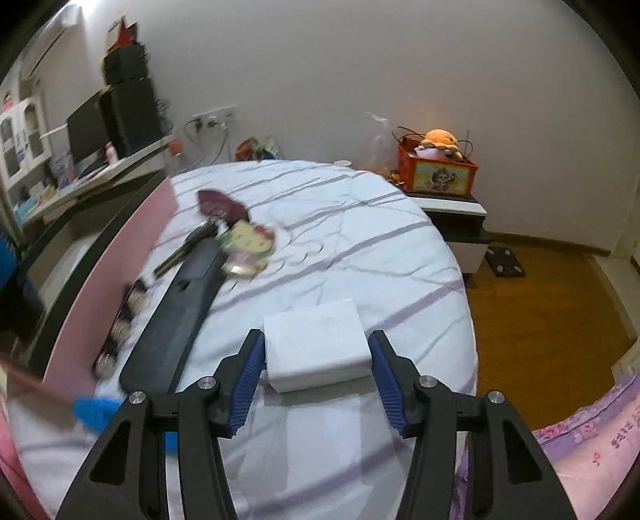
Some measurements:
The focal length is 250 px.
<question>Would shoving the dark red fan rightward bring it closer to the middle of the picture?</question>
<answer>yes</answer>
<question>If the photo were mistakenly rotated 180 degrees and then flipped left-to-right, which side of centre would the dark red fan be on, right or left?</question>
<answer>left</answer>
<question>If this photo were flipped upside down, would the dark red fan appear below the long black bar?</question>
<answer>yes</answer>
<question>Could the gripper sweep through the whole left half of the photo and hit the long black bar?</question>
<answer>yes</answer>
